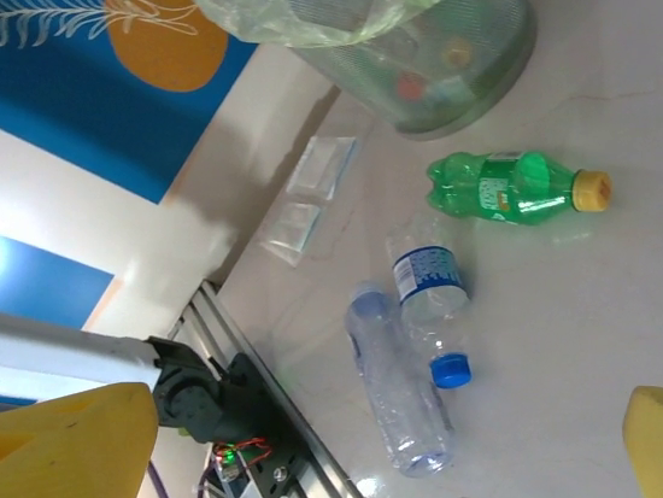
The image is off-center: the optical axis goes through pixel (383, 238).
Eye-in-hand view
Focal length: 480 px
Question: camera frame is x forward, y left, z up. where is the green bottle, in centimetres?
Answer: (37.2, -10.2, 4.0)

